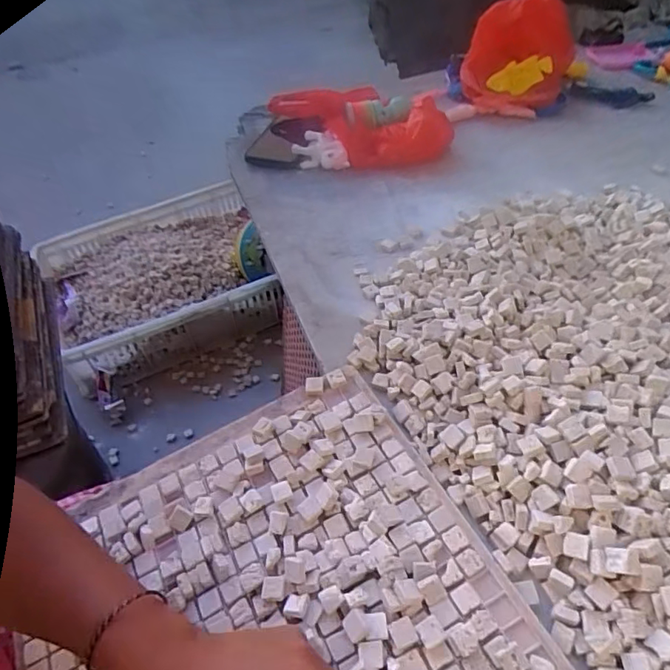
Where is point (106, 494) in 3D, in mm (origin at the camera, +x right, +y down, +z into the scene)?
(-194, 135, 443)

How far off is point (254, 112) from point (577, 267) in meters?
0.54

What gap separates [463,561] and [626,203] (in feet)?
1.58

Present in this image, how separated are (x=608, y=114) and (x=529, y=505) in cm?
67.4

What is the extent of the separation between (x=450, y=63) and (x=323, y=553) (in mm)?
774

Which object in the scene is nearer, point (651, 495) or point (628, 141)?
point (651, 495)

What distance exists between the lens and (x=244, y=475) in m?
0.44

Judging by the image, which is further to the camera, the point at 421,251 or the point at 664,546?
the point at 421,251

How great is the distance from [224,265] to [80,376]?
1.205 feet

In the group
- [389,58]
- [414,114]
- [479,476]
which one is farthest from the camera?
[389,58]

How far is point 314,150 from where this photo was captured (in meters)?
0.72

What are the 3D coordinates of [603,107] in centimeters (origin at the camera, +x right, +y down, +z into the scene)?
(41.7, -35.4, 81.5)

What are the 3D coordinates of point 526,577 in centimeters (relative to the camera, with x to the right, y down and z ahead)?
(13.7, 17.4, 37.7)

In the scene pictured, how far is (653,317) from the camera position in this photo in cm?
48.9

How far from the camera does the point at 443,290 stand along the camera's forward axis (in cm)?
55.7

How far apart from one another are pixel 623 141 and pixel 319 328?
0.55 metres

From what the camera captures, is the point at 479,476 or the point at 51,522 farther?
the point at 479,476

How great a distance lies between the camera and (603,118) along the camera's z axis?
0.80 metres

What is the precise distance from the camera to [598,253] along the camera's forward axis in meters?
0.58

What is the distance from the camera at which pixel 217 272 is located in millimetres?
1125

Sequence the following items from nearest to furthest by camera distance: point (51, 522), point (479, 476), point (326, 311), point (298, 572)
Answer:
point (51, 522) → point (298, 572) → point (479, 476) → point (326, 311)

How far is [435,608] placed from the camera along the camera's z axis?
35.2cm

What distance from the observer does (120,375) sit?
1076 mm
